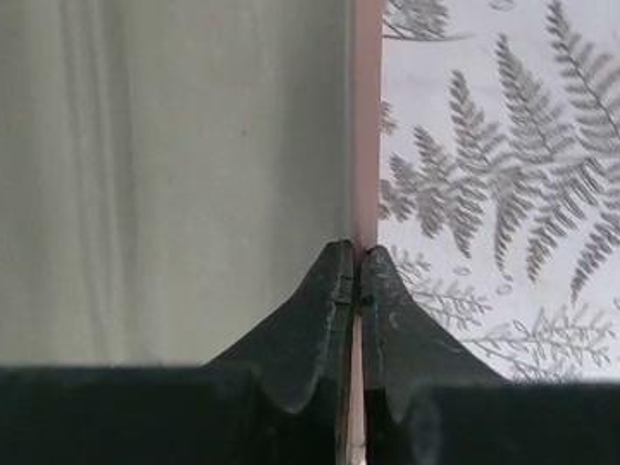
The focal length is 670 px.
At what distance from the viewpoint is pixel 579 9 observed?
0.198 metres

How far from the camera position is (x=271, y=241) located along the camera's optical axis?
0.590 feet

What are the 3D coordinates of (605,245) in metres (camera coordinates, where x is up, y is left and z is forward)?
(-0.005, -0.102, 0.225)

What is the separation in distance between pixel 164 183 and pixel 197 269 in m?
0.025

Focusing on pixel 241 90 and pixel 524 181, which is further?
pixel 524 181

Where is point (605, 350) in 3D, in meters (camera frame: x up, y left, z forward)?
(-0.043, -0.107, 0.239)

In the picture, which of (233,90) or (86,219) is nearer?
(233,90)

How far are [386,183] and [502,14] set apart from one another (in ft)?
0.209

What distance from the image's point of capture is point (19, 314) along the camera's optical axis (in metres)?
0.207

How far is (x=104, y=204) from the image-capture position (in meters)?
0.192

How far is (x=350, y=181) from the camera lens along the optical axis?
0.168m

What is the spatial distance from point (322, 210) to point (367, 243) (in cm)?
1.5

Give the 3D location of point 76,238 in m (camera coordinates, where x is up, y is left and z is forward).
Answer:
(-0.001, 0.066, 0.198)

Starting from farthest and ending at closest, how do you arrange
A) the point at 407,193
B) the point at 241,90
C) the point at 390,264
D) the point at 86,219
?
the point at 407,193 > the point at 86,219 > the point at 241,90 > the point at 390,264

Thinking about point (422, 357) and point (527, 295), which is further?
point (527, 295)

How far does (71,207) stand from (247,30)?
0.243 feet

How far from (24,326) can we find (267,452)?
18.5cm

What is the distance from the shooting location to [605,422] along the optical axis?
0.032m

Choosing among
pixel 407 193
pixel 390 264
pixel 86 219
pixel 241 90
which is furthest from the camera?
pixel 407 193

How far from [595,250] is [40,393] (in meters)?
0.221

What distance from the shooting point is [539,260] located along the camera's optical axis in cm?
22.6

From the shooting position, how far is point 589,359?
24.0cm

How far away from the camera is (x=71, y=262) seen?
20.0 centimetres
